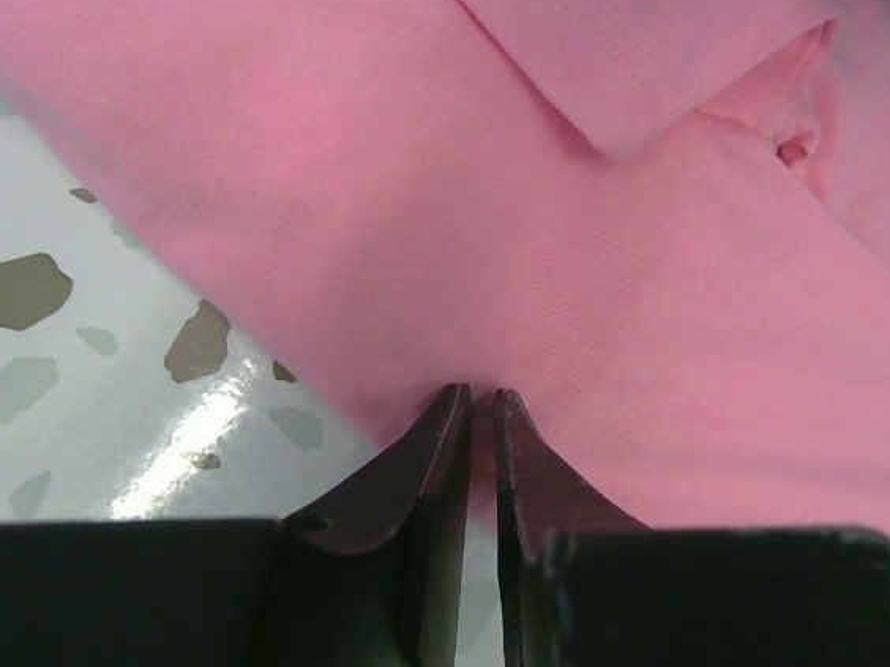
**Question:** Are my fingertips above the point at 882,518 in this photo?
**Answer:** yes

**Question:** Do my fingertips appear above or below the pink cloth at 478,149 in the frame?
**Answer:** below

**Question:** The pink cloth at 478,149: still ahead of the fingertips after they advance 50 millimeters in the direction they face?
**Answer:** no

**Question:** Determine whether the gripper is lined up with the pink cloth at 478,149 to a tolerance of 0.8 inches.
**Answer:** no

